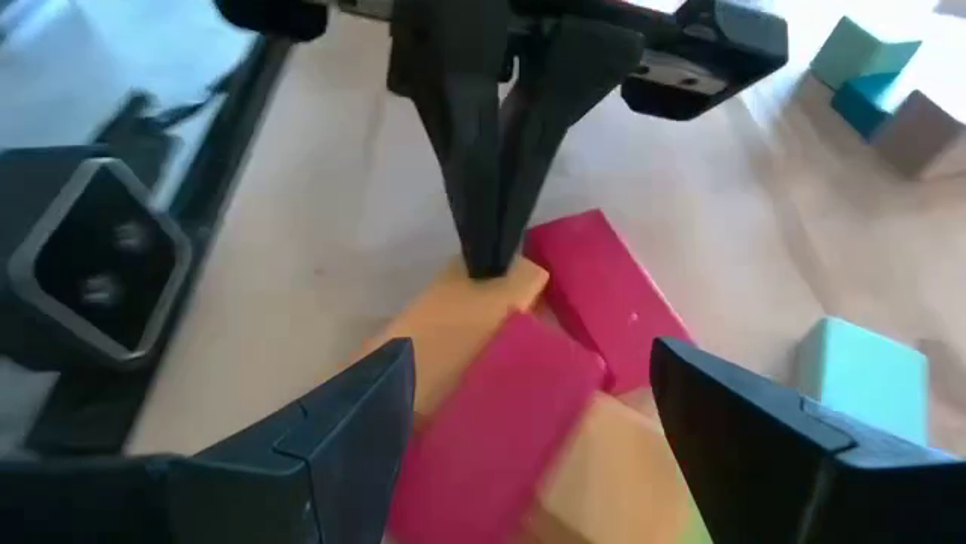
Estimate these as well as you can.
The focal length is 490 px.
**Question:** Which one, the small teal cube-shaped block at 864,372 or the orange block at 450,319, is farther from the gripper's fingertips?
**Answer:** the small teal cube-shaped block

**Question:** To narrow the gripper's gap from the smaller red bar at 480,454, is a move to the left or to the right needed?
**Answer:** left

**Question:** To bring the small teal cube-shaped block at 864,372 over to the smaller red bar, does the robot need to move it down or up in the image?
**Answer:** down

